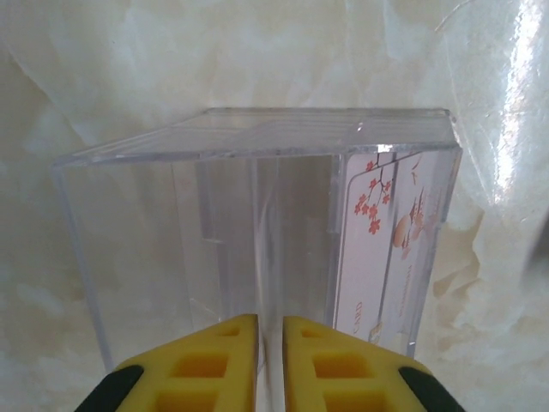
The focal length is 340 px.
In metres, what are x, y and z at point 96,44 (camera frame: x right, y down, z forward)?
(-0.064, -0.061, 0.124)

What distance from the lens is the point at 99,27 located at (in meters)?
0.12

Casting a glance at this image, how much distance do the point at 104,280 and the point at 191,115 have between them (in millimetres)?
95

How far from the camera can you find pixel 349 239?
0.10 meters

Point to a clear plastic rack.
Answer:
(214, 232)

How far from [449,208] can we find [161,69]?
129 millimetres

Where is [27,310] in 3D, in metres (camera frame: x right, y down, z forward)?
(-0.129, 0.054, 0.179)

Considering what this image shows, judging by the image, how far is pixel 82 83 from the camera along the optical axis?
13.0 cm

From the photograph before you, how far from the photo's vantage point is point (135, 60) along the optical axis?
0.411 ft

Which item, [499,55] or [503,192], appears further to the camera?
[503,192]

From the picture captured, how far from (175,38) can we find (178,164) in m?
0.05

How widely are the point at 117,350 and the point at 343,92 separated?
0.582 ft

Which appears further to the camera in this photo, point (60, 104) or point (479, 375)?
point (479, 375)

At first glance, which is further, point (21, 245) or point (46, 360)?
point (46, 360)

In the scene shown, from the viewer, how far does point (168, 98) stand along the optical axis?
0.13 meters

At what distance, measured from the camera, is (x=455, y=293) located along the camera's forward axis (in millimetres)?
159

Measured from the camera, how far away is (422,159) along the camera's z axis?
0.12 metres

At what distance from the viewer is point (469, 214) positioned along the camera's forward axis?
143 mm
